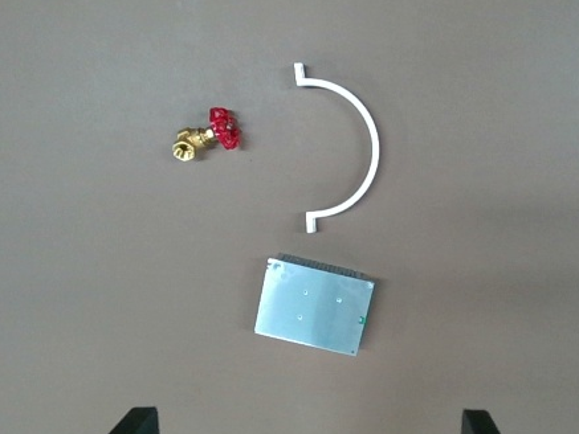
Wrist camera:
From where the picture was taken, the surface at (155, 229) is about 67.4 cm away.
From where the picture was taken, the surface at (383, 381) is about 65.9 cm away.
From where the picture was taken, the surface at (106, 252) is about 68.9 cm away.
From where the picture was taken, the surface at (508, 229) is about 60.5 cm away.
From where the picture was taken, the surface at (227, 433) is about 70.3 cm away.
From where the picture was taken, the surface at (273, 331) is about 63.1 cm away.
